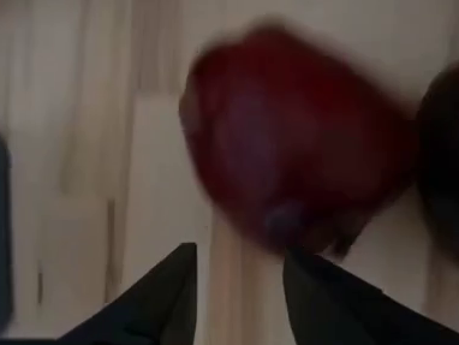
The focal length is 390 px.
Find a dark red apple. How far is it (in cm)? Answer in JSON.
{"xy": [299, 134], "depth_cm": 12.2}
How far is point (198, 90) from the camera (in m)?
0.132
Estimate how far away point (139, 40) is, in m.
0.188
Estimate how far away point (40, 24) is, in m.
0.200
